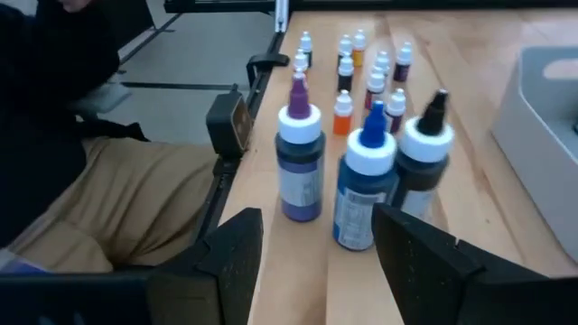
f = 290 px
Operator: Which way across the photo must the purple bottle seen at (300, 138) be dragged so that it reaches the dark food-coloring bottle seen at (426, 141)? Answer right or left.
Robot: Right
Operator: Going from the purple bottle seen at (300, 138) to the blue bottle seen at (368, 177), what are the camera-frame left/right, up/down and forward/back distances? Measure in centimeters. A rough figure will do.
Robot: Right: 4 cm, down: 2 cm, back: 2 cm
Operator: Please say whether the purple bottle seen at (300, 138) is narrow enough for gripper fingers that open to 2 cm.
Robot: Nope
